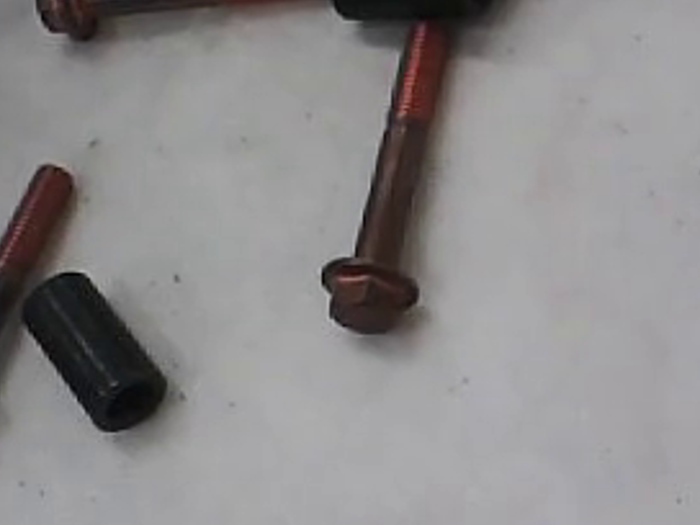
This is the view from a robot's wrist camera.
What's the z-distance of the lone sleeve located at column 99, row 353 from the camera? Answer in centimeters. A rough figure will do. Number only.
26

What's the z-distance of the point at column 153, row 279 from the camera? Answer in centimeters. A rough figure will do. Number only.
28

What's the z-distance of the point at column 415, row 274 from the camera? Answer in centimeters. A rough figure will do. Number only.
26

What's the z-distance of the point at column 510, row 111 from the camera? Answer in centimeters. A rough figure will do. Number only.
27

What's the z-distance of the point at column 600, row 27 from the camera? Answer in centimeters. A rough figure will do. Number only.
28

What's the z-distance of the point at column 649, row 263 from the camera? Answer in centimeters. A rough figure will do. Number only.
25

